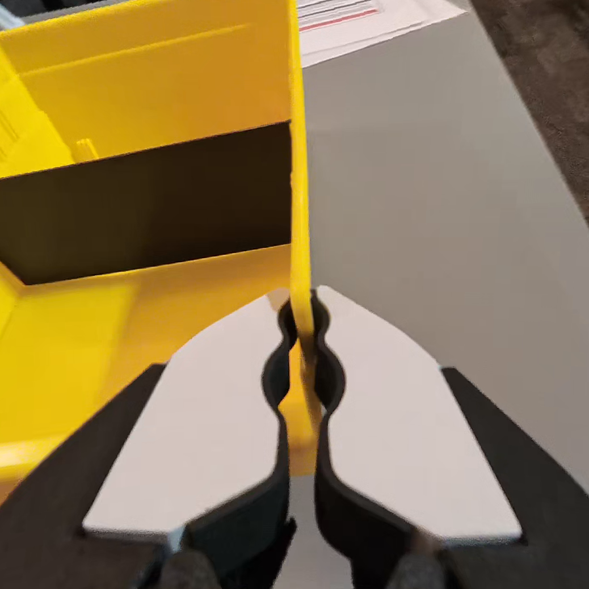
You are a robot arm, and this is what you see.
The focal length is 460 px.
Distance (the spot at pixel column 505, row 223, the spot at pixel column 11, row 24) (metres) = 0.582
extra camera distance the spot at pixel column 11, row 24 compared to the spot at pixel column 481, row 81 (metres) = 0.178
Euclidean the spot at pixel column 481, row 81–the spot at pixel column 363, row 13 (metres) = 0.187
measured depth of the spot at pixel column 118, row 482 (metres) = 0.070
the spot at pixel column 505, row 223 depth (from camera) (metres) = 0.263
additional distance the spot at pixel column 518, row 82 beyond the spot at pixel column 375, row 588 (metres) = 1.497
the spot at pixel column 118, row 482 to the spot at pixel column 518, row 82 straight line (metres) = 1.946
